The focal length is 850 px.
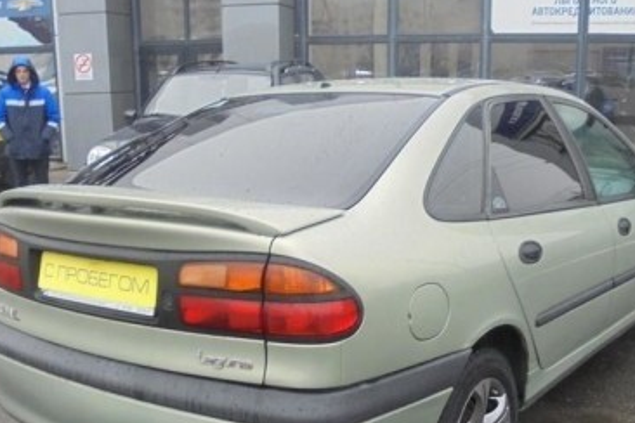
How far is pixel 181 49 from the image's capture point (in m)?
14.7

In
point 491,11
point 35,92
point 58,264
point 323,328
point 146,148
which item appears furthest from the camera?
point 491,11

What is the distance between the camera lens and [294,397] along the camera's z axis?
241cm

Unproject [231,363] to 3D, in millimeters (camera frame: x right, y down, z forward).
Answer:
(-252, 446, 2480)

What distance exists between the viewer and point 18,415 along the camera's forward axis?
3.11m

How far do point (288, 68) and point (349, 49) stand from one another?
3934 millimetres

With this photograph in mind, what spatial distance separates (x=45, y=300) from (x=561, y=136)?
7.59 feet

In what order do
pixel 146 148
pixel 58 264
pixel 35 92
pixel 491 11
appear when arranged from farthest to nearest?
1. pixel 491 11
2. pixel 35 92
3. pixel 146 148
4. pixel 58 264

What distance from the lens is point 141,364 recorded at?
265 cm

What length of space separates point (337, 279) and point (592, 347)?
1.92 metres

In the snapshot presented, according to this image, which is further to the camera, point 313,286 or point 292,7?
point 292,7

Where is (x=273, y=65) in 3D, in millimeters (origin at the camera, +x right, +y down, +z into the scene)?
(-505, -1687, 9932)

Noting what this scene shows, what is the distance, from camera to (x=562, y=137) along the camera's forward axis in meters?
3.83

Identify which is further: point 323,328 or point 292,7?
point 292,7

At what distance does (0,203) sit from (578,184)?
2.42 metres

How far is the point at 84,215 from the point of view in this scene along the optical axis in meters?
2.79

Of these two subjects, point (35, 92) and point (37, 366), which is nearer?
point (37, 366)

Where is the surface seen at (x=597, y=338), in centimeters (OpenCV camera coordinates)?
(132, 60, 390)

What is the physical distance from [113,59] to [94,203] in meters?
11.8

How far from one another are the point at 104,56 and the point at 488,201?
38.8 feet

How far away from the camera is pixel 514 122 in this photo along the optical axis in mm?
3575

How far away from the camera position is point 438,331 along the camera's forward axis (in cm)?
269

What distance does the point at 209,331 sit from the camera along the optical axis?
8.24 ft
